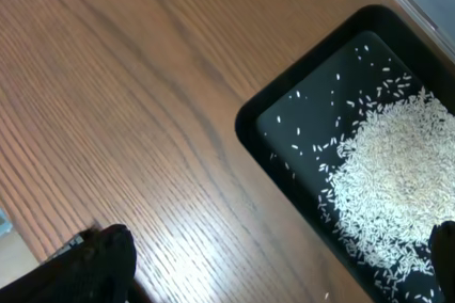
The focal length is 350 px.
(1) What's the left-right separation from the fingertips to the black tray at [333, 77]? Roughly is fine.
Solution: Approximately 2 in to the right.
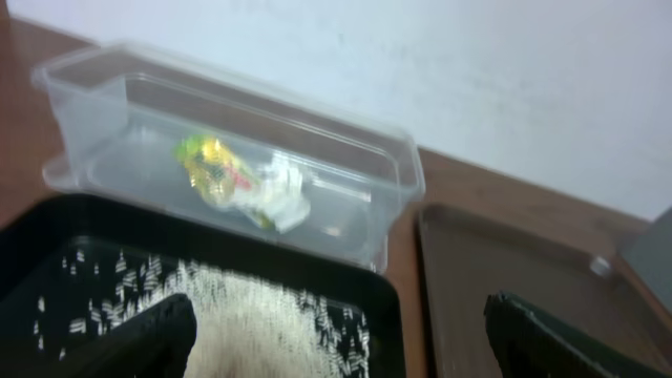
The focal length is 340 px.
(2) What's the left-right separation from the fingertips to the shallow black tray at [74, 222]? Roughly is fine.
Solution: Approximately 8 in to the left.
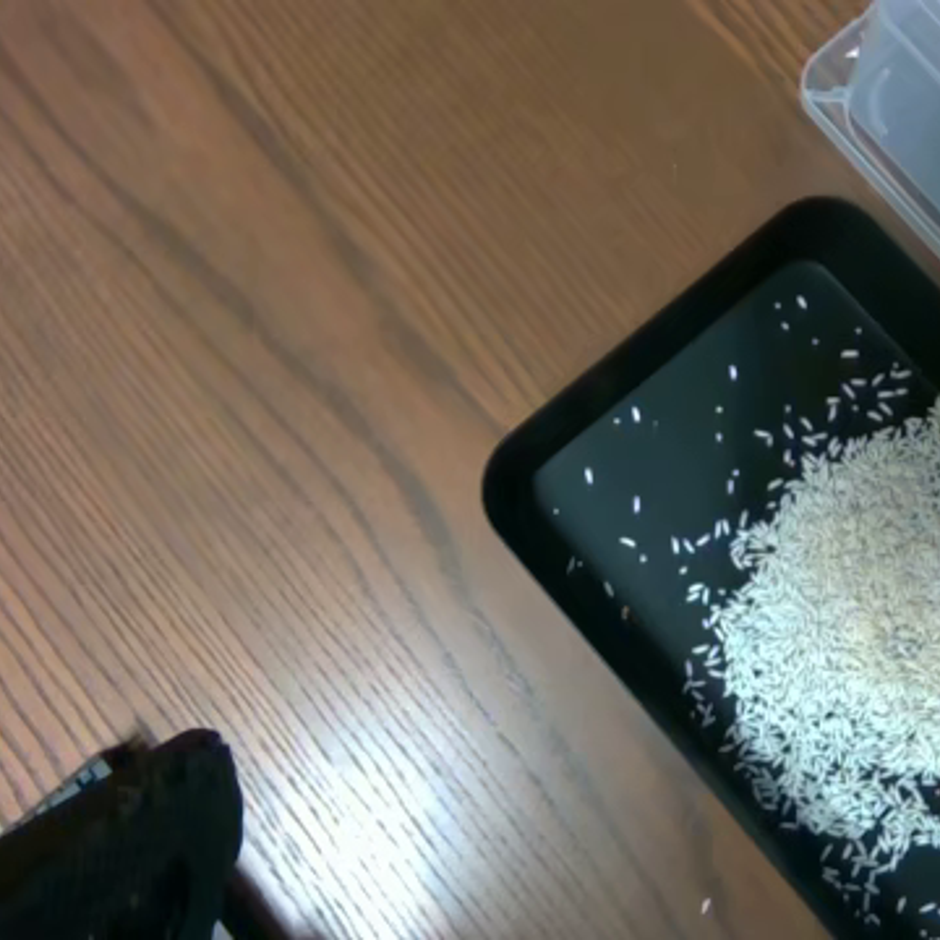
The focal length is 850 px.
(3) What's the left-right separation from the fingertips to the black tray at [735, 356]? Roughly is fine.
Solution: Approximately 2 in to the right.
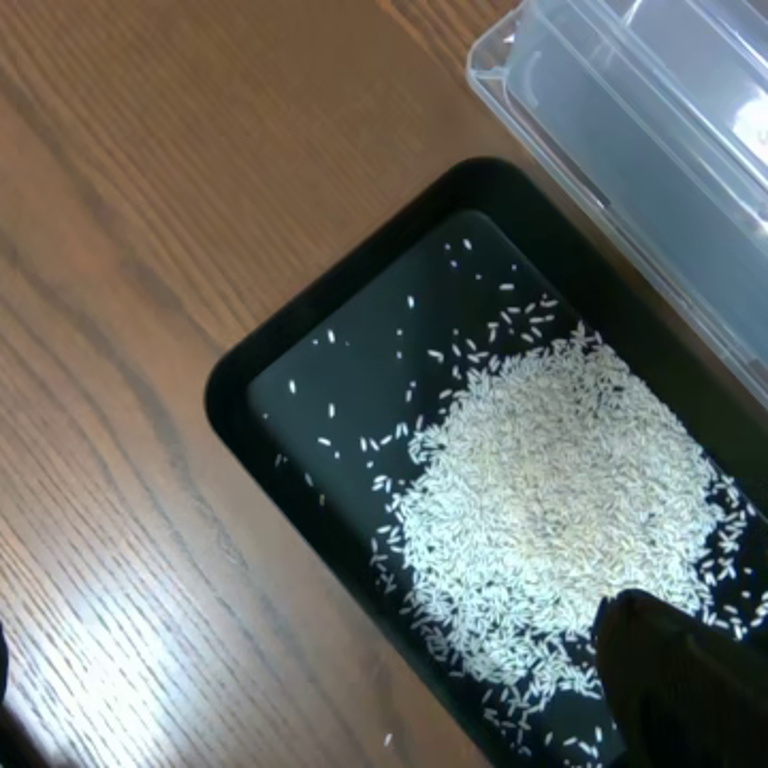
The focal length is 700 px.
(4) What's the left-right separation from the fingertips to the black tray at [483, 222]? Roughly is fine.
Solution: Approximately 4 in to the right.
